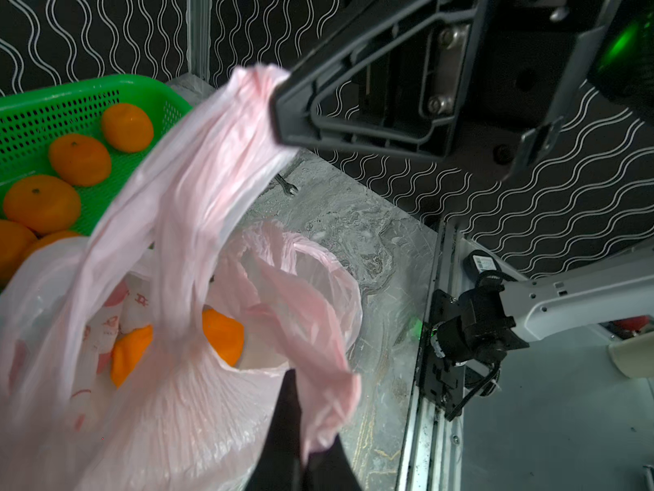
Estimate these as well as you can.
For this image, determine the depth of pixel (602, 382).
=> The camera is 62.0 cm from pixel (602, 382).
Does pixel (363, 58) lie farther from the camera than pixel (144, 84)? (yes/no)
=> No
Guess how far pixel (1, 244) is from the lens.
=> It's 28.6 cm away.
